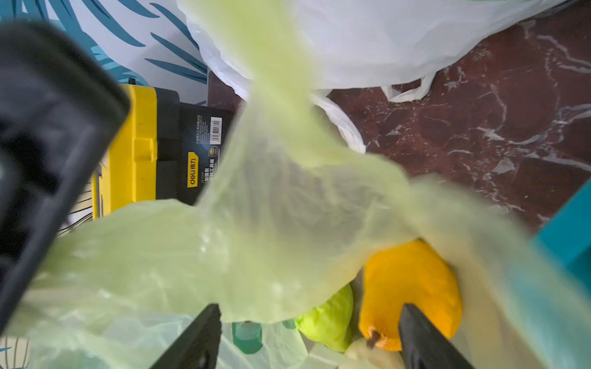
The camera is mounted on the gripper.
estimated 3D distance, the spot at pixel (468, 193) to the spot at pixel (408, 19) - 14 cm
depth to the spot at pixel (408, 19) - 15 cm
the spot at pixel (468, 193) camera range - 20 cm
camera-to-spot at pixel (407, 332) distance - 9 cm
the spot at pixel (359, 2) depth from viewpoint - 15 cm
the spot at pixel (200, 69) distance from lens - 56 cm
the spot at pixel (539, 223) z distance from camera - 17 cm
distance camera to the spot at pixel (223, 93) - 46 cm
